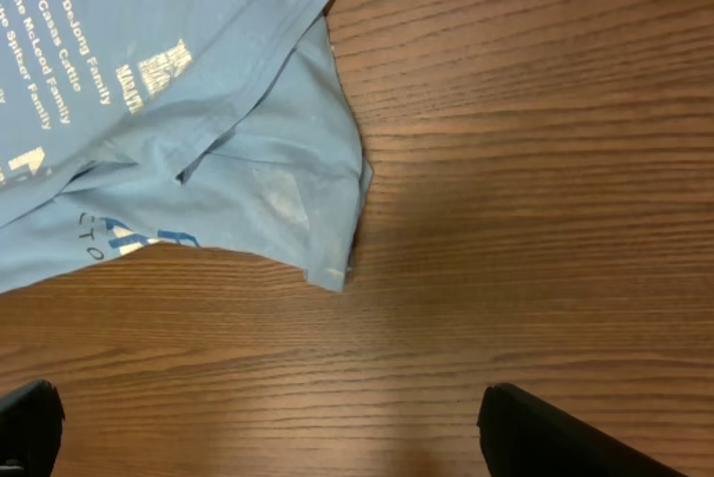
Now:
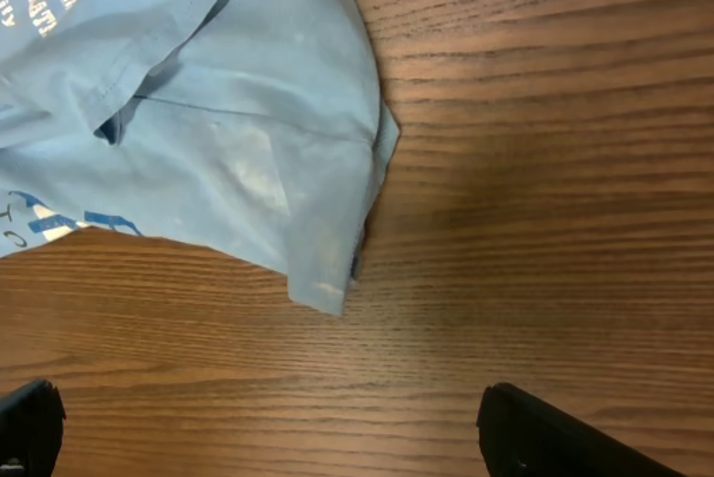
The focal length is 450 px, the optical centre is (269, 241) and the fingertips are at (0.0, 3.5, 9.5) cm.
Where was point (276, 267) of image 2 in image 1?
[296, 263]
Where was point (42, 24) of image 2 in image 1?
[132, 104]
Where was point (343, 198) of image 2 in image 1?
[342, 213]
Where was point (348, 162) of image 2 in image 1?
[345, 191]
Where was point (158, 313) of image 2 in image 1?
[193, 308]
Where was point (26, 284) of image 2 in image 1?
[87, 291]
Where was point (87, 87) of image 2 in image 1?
[171, 147]
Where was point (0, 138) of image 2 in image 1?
[93, 181]
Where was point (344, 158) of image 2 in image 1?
[342, 189]
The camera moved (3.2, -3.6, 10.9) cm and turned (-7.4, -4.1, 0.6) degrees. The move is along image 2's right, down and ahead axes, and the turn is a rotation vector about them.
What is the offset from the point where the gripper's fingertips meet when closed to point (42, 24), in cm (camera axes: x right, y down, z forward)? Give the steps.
Same point in image 1: (132, 104)
Lens distortion: small
With the camera's turn undone = (132, 104) rotated by (7.4, 4.1, -0.6) degrees = (159, 42)
Shift in x = 159 − 42 = 117 px
Pixels from centre = 159 − 269 = -110 px
Depth = (focal length × move right − pixels from centre × move ahead) ÷ shift = (450 × 3.2 − (-110) × 10.9) ÷ 117 = (1440 − (-1199)) ÷ 117 = 2639 ÷ 117 = 22.6 cm
Right of the camera ≈ -11.6 cm
Down from the camera ≈ -11.0 cm
Offset = (right, down, depth) − fingertips = (-11.6, -11.0, 22.6) − (0.0, 3.5, 9.5) = (-11.6, -14.5, 13.1) cm
Between the fingers? no
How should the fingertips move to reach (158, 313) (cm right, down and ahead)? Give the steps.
Same point in image 1: (193, 308)
Lens distortion: small
With the camera's turn undone = (193, 308) rotated by (7.4, 4.1, -0.6) degrees = (227, 250)
Shift in x = 227 − 158 = 69 px
Pixels from centre = 227 − 269 = -42 px
Depth = (focal length × move right − pixels from centre × move ahead) ÷ shift = (450 × 3.2 − (-42) × 10.9) ÷ 69 = (1440 − (-457.8)) ÷ 69 = 1897.8 ÷ 69 = 27.5 cm
Right of the camera = (x − centre x) × depth ÷ focal length = (158 − 269) × 27.5 ÷ 450 = -6.8 cm
Down from the camera = (y − centre y) × depth ÷ focal length = (313 − 241) × 27.5 ÷ 450 = 4.4 cm
Offset = (right, down, depth) − fingertips = (-6.8, 4.4, 27.5) − (0.0, 3.5, 9.5) = (-6.8, 0.9, 18.0) cm
Between the fingers? no
